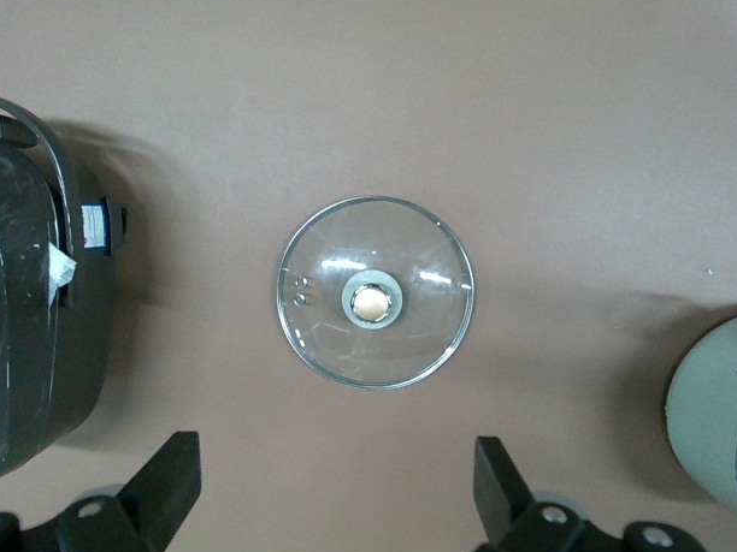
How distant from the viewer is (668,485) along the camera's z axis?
0.593 m

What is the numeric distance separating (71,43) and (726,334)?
0.830m

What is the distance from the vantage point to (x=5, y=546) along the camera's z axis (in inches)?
3.67

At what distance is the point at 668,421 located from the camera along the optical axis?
560 millimetres

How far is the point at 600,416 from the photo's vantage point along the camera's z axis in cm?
58.5

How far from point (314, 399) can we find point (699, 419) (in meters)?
0.442

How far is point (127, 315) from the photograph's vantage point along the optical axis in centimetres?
59.3

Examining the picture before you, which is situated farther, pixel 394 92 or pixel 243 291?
pixel 243 291

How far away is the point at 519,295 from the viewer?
571 millimetres

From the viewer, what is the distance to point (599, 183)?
552 millimetres

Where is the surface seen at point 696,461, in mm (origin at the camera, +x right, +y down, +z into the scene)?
(368, 208, 516)

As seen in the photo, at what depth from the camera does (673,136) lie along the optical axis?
543 millimetres

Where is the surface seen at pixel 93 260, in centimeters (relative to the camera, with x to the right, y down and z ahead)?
(-28.7, -1.6, 48.3)

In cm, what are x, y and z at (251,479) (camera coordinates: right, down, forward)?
(-15.7, 27.2, 61.4)

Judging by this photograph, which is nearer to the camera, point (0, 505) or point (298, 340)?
point (298, 340)

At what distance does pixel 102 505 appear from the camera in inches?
4.09

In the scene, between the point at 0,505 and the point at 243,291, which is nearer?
the point at 243,291

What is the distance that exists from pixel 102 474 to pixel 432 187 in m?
0.579

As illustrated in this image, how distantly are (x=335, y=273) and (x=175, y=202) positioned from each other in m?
0.215

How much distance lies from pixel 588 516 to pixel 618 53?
0.574 metres

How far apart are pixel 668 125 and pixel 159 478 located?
62.6cm
